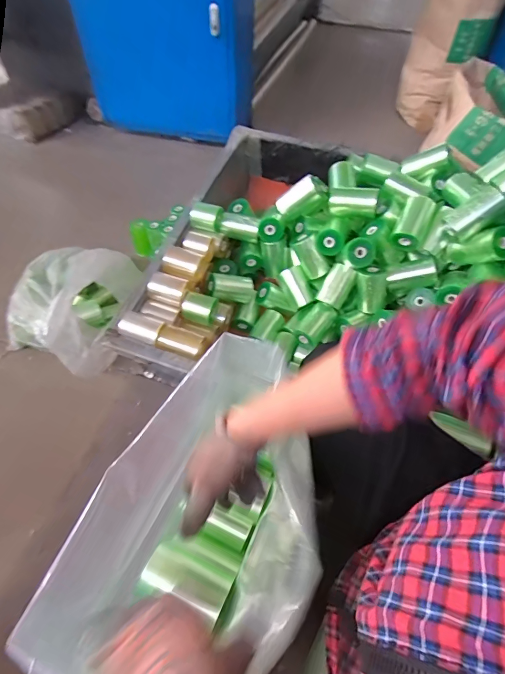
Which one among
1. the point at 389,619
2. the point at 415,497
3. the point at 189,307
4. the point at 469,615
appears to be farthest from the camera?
the point at 189,307

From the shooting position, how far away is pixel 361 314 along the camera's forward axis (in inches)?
35.89

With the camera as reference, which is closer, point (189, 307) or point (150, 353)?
point (150, 353)

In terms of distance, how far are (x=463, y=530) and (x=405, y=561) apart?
39 millimetres

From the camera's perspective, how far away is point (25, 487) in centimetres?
83.9

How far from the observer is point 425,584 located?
0.630 ft

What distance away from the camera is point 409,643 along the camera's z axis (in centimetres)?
17.9

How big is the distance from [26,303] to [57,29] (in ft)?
4.555

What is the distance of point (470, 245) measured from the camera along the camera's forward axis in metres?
0.796

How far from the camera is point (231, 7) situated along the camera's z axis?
1.352 m

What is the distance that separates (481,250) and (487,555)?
2.519ft

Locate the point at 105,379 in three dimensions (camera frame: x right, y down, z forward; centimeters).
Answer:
(-39.6, 11.4, 96.1)

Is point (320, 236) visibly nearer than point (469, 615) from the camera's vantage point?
No

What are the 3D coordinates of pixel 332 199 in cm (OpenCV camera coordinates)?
(19.6, -34.0, 90.0)

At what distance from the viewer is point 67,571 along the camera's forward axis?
1.149ft

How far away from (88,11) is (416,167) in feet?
4.718

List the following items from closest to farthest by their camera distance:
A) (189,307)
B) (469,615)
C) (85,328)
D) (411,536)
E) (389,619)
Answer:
(469,615), (389,619), (411,536), (189,307), (85,328)

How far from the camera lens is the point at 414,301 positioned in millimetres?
888

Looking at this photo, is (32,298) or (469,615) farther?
(32,298)

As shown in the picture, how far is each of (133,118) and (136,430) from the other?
156.6 centimetres

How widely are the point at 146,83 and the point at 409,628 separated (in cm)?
200.0

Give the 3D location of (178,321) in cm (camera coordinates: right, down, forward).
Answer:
(-17.7, -3.6, 84.9)

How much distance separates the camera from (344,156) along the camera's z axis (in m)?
1.071
